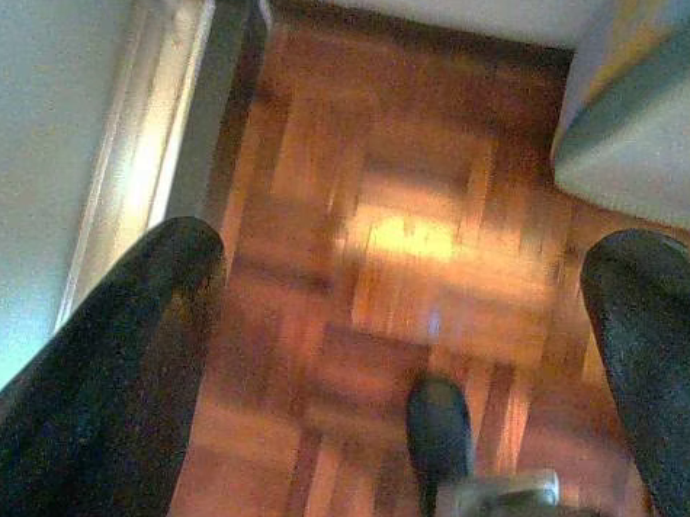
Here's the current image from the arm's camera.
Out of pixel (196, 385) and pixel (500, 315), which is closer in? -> pixel (196, 385)
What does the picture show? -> A blurry downward view of a shiny parquet floor between pale surfaces, with dark gripper fingers at the sides and a dark rounded object near the bottom.
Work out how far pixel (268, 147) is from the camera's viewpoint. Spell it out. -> seven hundred two millimetres
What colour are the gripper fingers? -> The gripper fingers are black.
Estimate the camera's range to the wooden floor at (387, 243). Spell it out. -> six hundred eighty-four millimetres
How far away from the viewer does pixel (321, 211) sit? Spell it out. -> six hundred ninety-three millimetres
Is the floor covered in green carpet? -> No, the floor is reddish-brown wood.
